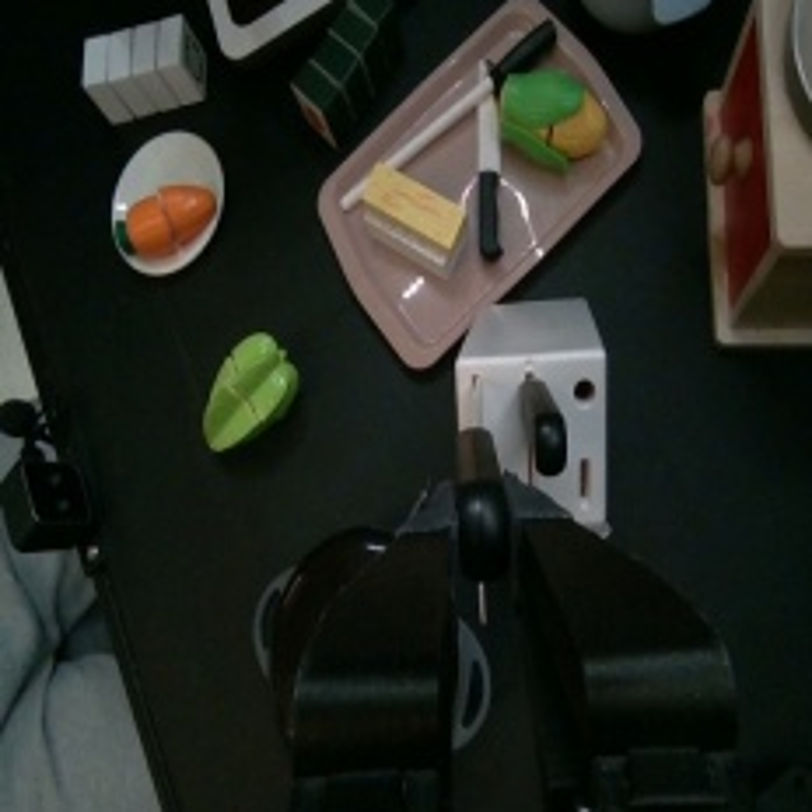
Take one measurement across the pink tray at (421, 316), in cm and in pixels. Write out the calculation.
True size ≈ 15.2 cm
Opposite edges: (399, 108), (545, 254)
Size in pixels = √((545 − 399)² + (254 − 108)²) = 206 px
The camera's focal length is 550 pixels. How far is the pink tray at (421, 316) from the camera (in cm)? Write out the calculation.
Distance from the camera = focal length × true size / size in pixels = 550 × 15.2 / 206 = 40.6 cm
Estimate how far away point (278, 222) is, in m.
0.462
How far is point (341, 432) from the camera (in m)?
0.412
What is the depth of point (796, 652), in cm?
32.6
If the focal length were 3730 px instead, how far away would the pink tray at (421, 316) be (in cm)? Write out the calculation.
Distance from the camera = focal length × true size / size in pixels = 3730 × 15.2 / 206 = 275.2 cm
